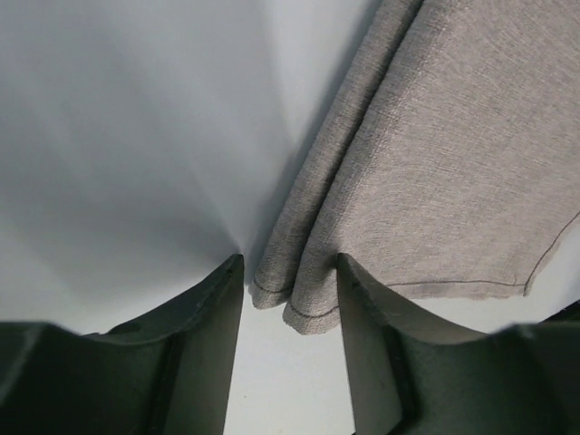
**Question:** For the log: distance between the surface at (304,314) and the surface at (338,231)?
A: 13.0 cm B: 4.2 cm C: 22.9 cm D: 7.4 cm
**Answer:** B: 4.2 cm

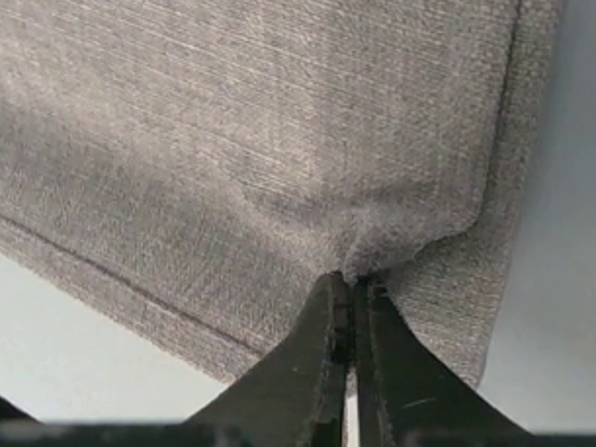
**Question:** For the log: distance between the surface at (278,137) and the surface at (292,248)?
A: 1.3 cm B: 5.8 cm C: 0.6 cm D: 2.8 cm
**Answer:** D: 2.8 cm

